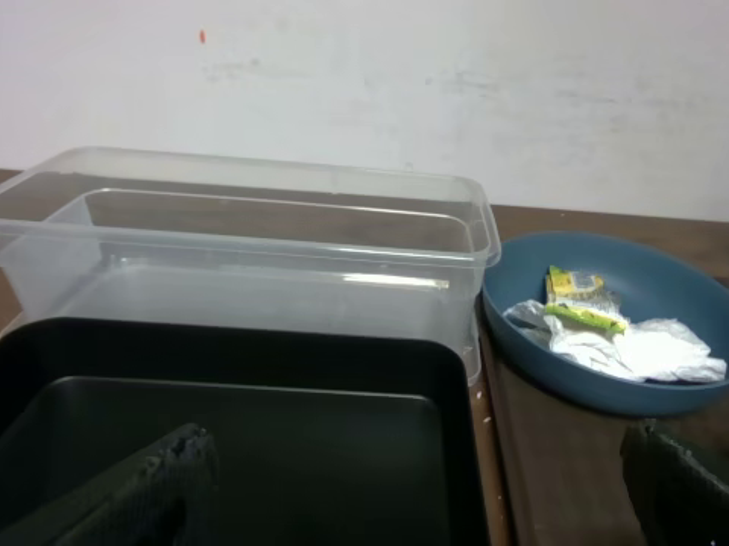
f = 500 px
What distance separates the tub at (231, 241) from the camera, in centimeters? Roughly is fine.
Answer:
About 29 cm
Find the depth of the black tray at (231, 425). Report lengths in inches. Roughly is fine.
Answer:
About 12 in
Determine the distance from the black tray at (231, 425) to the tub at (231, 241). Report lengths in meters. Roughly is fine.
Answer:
About 0.11 m
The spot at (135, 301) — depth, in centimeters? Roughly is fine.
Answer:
About 34 cm
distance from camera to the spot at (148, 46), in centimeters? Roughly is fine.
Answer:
About 55 cm
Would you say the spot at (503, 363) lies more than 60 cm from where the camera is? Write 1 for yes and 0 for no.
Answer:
0
